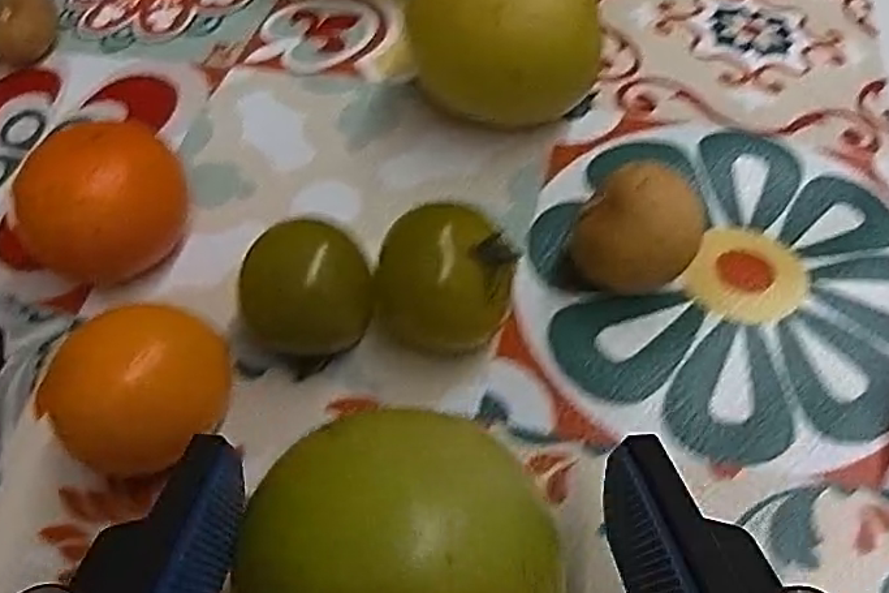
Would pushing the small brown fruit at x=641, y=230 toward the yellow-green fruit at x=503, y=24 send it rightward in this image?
no

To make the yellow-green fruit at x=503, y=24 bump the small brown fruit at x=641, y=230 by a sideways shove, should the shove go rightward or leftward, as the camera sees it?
rightward

